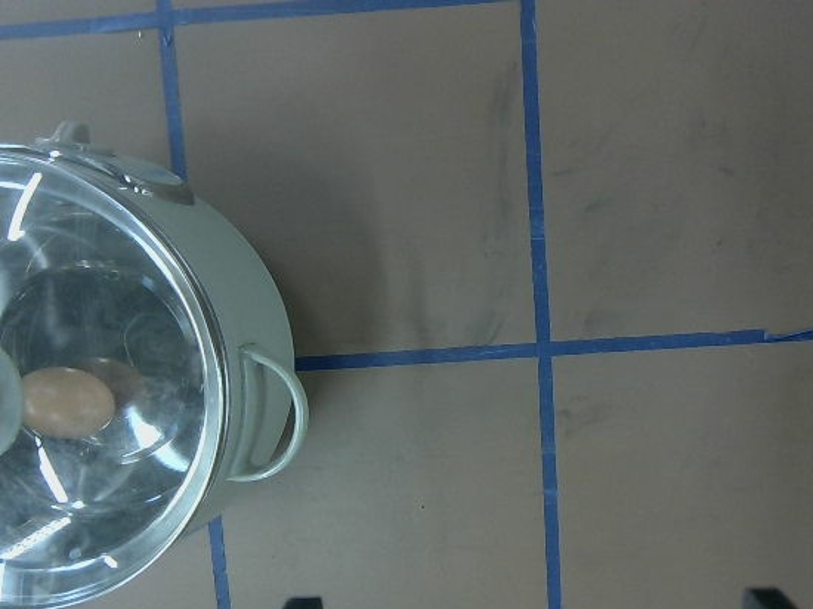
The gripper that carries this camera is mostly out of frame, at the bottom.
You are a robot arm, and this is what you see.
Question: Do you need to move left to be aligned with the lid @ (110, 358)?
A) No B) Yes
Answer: B)

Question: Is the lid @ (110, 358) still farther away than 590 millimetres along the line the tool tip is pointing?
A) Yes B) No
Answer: B)

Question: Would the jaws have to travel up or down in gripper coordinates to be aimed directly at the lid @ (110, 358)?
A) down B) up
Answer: B)

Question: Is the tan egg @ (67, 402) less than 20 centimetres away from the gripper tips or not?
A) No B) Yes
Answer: A)

